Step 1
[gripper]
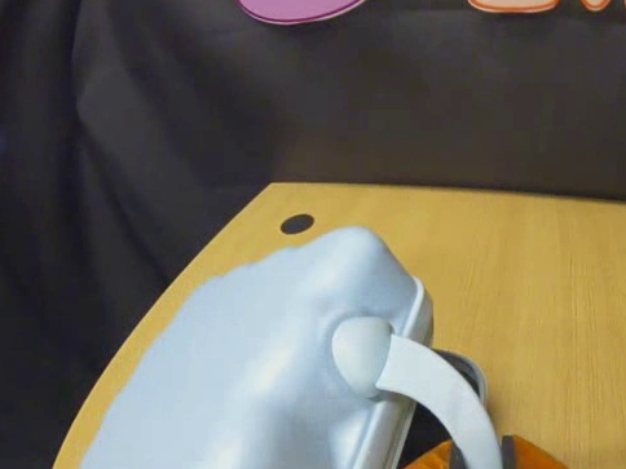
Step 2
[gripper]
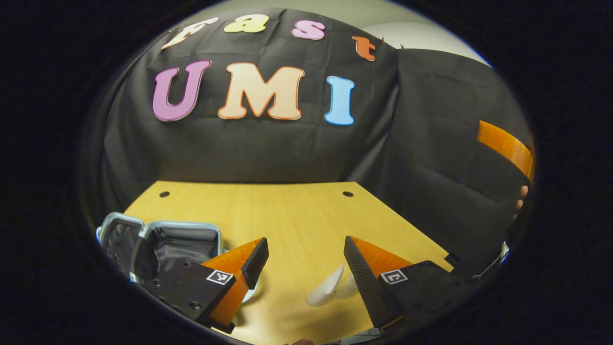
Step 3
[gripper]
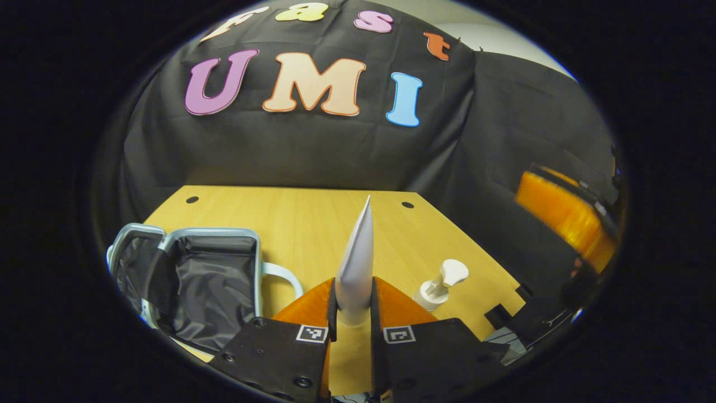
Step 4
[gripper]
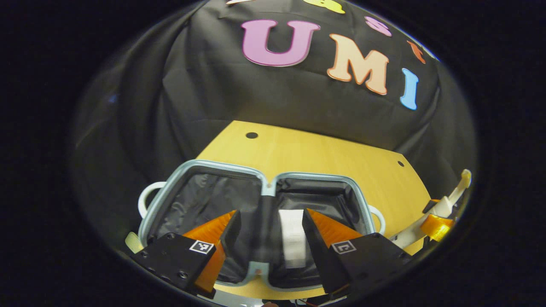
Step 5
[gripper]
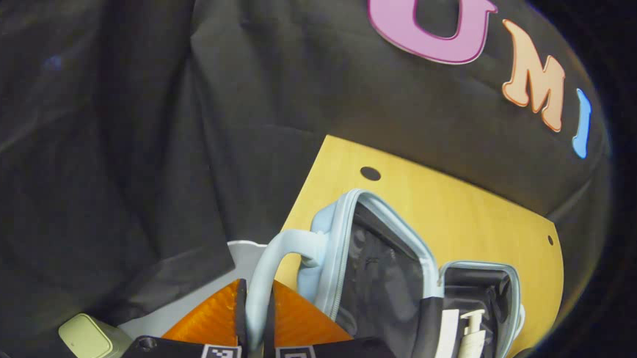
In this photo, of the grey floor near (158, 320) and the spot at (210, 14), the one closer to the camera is the spot at (210, 14).
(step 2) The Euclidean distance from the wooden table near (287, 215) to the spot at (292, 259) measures 19.4 cm.
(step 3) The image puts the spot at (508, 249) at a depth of 59.2 cm.
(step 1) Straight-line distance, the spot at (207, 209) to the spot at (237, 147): 19.8 cm.
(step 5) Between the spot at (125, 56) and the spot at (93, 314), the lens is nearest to the spot at (125, 56).
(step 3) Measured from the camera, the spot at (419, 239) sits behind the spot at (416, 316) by 42.5 cm.
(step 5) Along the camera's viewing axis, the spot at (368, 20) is 41.5 cm out.
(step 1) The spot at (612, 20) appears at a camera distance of 35.1 cm.
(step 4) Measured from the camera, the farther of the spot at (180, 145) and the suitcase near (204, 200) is the spot at (180, 145).
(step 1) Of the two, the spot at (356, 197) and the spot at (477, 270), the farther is the spot at (356, 197).
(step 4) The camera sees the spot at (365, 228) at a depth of 20.3 cm.
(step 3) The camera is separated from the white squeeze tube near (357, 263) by 9.6 cm.
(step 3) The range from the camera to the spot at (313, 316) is 8.0 cm.
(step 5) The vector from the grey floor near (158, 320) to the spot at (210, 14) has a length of 119.0 cm.
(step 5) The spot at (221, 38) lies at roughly 47.0 cm from the camera.
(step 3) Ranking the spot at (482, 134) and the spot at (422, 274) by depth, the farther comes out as the spot at (482, 134).
